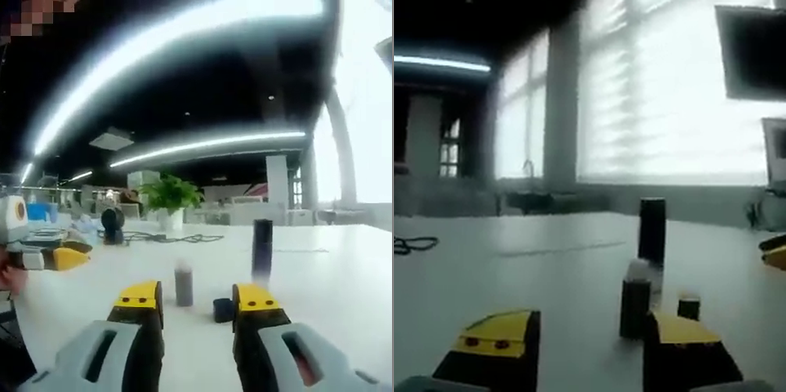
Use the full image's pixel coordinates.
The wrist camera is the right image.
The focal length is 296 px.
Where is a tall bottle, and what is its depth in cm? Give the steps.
Location: (652, 231)
Edge pixels: (651, 261), (654, 197)
Apparent span = √((654 − 651)² + (261 − 197)²) = 64 px
True span ≈ 8.0 cm
Distance from the camera = focal length × true span ÷ apparent span = 296 × 8.0 ÷ 64 = 37.0 cm
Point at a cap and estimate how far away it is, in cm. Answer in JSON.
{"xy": [690, 308], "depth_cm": 26.7}
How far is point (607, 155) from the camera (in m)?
2.220
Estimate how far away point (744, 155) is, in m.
1.290
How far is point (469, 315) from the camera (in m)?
0.316
